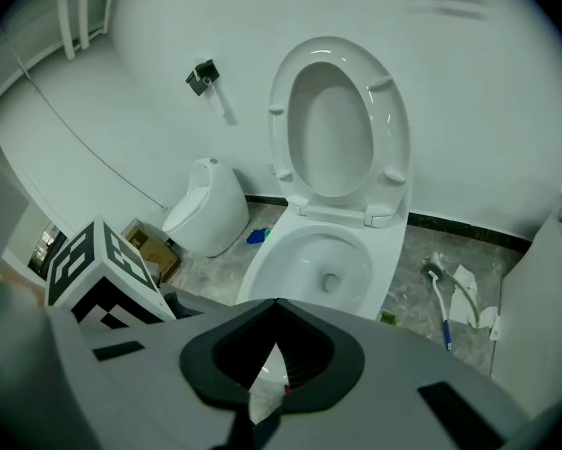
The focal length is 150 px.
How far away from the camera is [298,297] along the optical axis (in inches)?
20.06

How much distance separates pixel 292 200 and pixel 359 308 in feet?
1.16

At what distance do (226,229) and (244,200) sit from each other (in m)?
0.28

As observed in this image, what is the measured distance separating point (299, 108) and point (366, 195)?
0.28 m

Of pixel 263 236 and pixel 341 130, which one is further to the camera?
pixel 263 236

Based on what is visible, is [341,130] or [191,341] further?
[341,130]

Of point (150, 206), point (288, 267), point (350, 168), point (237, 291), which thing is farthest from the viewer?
point (150, 206)

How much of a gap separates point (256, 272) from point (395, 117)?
1.598 ft

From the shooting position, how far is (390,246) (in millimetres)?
320

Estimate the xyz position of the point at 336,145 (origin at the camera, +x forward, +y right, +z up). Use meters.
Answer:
(0.356, 0.146, 0.208)

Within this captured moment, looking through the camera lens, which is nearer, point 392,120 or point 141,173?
point 392,120

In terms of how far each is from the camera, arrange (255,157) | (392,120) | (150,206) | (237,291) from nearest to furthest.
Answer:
(392,120)
(237,291)
(255,157)
(150,206)

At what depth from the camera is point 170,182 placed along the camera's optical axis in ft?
4.80

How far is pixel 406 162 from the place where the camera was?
24.1 centimetres

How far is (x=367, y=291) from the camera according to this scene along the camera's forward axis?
0.28 meters

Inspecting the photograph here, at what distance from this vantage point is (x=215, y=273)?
1.01 meters

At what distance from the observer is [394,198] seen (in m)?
0.30

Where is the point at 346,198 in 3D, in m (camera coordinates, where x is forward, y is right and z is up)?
(0.365, 0.167, 0.068)

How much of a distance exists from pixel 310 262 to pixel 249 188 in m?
0.95

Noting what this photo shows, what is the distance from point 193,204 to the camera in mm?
887

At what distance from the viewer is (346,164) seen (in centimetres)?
36.9

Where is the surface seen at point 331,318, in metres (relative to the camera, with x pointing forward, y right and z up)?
(0.075, 0.029, -0.053)

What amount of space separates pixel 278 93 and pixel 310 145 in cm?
16.1
